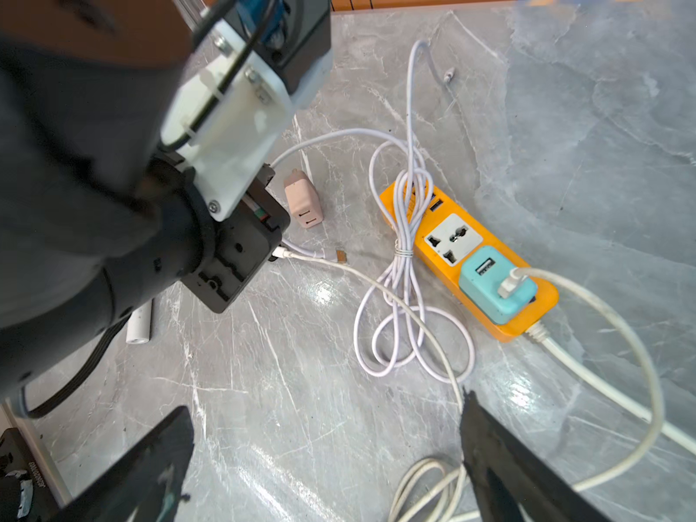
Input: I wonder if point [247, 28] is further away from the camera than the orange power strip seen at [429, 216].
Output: No.
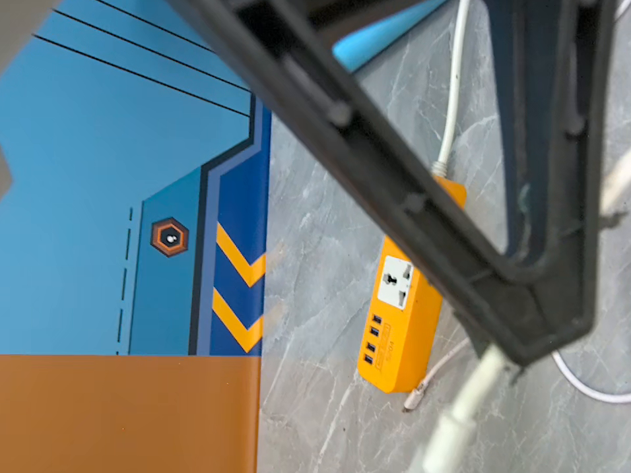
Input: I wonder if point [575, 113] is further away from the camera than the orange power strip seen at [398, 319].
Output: No.
